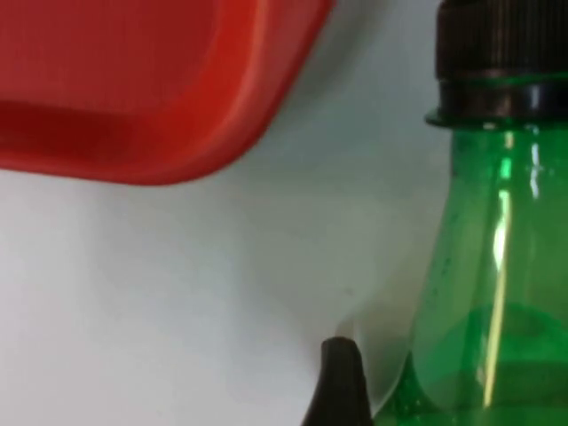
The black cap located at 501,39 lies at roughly 8.2 centimetres from the camera.
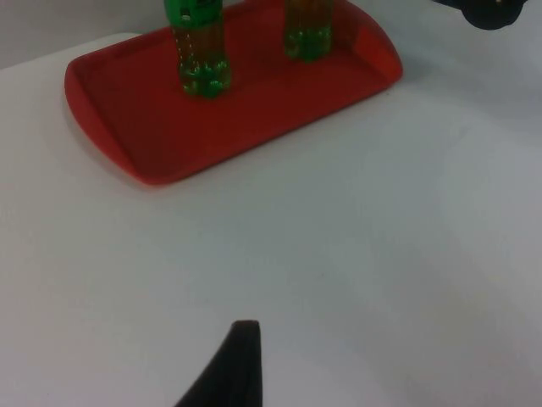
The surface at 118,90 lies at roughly 62.4 centimetres from the camera.
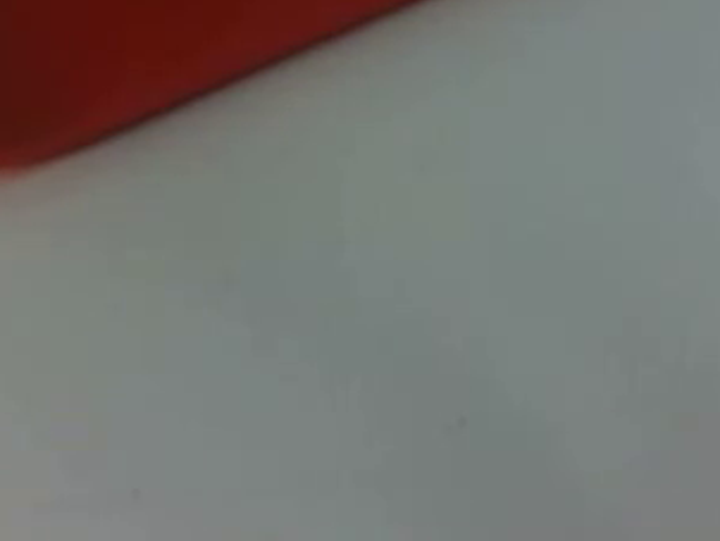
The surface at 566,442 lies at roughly 45.5 centimetres from the camera.
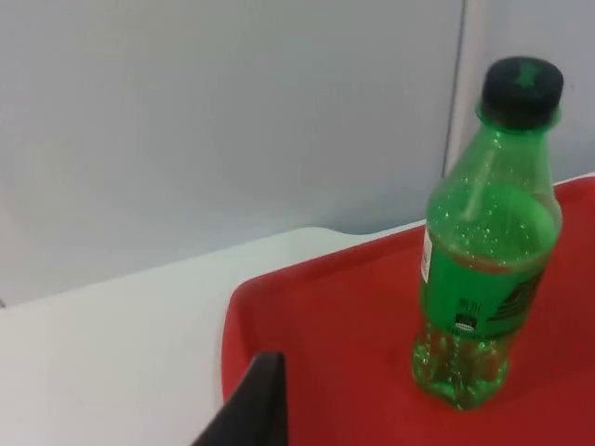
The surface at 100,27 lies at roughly 33.0 centimetres from the camera.
